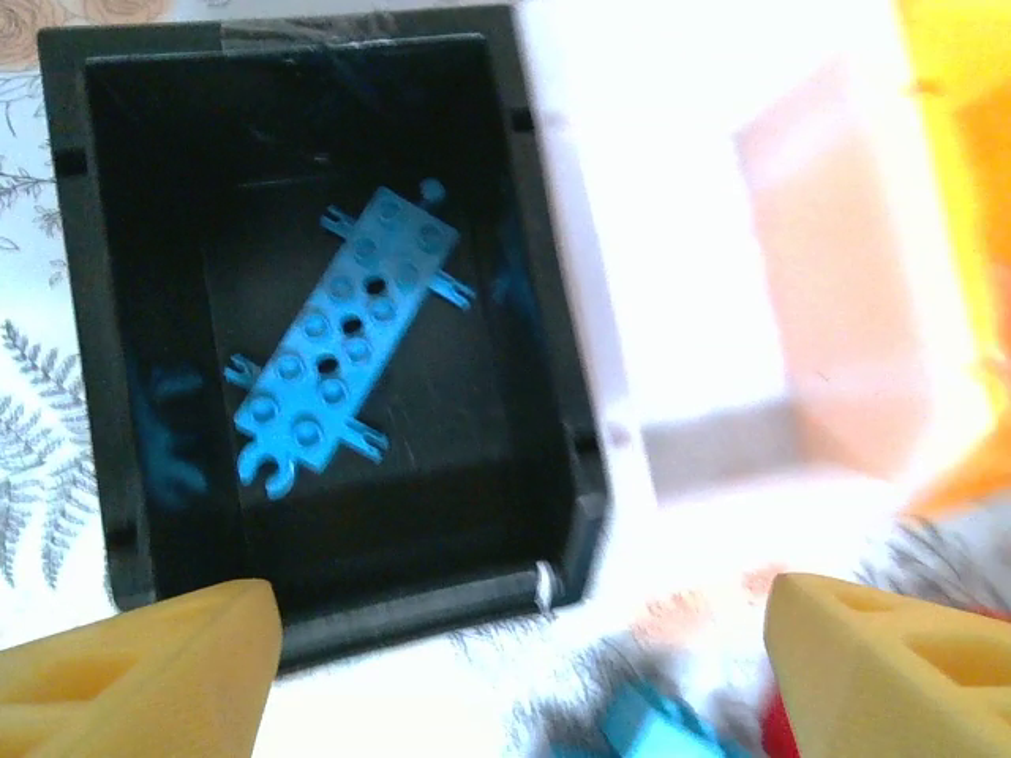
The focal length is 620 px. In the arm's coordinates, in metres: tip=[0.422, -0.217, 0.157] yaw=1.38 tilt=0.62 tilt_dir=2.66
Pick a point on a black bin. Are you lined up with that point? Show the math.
Black bin: pixel (209, 141)
Going straight down, the gripper lands at: (446, 525)
Gap right in the picture: about -0.078 m
Gap up in the picture: about 0.123 m
Picture right, in the arm's axes = (cos(yaw), sin(yaw)) = (cos(1.38), sin(1.38)) = (0.190, 0.982)
Picture up, in the arm's axes = (-sin(yaw), cos(yaw)) = (-0.982, 0.190)
Move = gap right * picture right + gap up * picture up = -0.078 * (0.190, 0.982) + 0.123 * (-0.982, 0.190) = (-0.136, -0.053) m
Target = tip + move = (0.422, -0.217) + (-0.136, -0.053) = (0.286, -0.270) m
Length of the move = sqrt((-0.136)^2 + (-0.053)^2) = 0.146 m
Lined up (within 0.02 m)? 0.146 >= 0.02, so no
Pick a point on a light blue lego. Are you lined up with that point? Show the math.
Light blue lego: pixel (307, 395)
Going straight down, the gripper lands at: (446, 525)
Gap right in the picture: about -0.049 m
Gap up in the picture: about 0.046 m
Picture right, in the arm's axes = (cos(yaw), sin(yaw)) = (cos(1.38), sin(1.38)) = (0.190, 0.982)
Picture up, in the arm's axes = (-sin(yaw), cos(yaw)) = (-0.982, 0.190)
Move = gap right * picture right + gap up * picture up = -0.049 * (0.190, 0.982) + 0.046 * (-0.982, 0.190) = (-0.054, -0.039) m
Target = tip + move = (0.422, -0.217) + (-0.054, -0.039) = (0.368, -0.256) m
Length of the move = sqrt((-0.054)^2 + (-0.039)^2) = 0.067 m
Lined up (within 0.02 m)? 0.067 >= 0.02, so no
